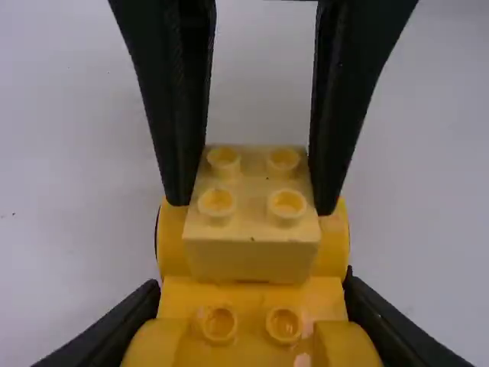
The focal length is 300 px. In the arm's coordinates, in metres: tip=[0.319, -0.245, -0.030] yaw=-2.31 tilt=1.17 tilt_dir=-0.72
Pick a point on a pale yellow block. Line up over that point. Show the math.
Pale yellow block: at (252, 249)
Where the gripper would land: (252, 294)
Error right in the picture: about 0.001 m
Error up in the picture: about -0.001 m
Picture right, in the arm's axes = (cos(yaw), sin(yaw)) = (cos(-2.31), sin(-2.31)) = (-0.674, -0.739)
Picture up, in the arm's axes = (-sin(yaw), cos(yaw)) = (0.739, -0.674)
Move = error right * picture right + error up * picture up = 0.001 * (-0.674, -0.739) + (-0.001) * (0.739, -0.674) = (-0.001, 0.000) m
Target = tip + move = (0.319, -0.245) + (-0.001, 0.000) = (0.318, -0.245) m
Length of the move = sqrt((-0.001)^2 + 0.000^2) = 0.001 m
Lined up to begin with (within 0.02 m)? 0.001 < 0.02, so yes
